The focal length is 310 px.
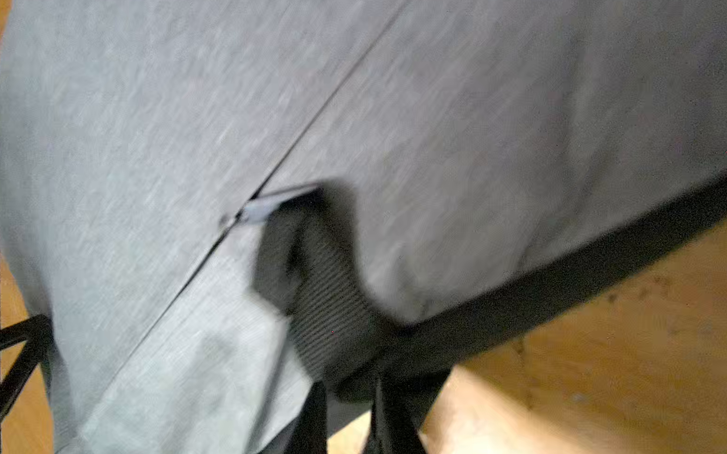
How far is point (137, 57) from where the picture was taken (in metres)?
0.128

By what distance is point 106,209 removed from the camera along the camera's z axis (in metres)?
0.148

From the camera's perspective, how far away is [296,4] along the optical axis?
97 mm

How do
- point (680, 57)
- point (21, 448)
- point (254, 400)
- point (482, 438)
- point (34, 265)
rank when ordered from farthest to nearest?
point (21, 448)
point (34, 265)
point (254, 400)
point (482, 438)
point (680, 57)

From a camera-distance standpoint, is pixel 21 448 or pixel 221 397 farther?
pixel 21 448

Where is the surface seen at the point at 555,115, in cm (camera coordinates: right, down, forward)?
(4.7, -2.6, 8.2)

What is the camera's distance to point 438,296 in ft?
0.328

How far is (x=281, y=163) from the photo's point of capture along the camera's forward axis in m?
0.106

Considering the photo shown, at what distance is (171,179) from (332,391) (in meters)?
0.102

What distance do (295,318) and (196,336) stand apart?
0.054 meters

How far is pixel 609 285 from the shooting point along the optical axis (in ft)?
0.278

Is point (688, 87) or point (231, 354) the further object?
point (231, 354)

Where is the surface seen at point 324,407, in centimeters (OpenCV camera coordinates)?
(-1.2, 4.8, 9.1)

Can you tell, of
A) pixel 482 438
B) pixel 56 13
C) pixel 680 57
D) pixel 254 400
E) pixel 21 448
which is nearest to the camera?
pixel 680 57

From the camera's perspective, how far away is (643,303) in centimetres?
8.4

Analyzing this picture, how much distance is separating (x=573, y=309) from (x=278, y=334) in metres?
0.094

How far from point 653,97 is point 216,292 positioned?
0.476 feet

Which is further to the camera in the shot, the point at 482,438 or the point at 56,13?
the point at 56,13

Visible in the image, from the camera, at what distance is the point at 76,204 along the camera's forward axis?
0.522 feet

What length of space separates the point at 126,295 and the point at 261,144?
4.34 inches

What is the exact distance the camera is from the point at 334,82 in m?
0.096

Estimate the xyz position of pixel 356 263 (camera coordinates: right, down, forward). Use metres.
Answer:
(-0.003, 0.011, 0.102)

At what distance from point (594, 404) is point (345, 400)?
6.9cm
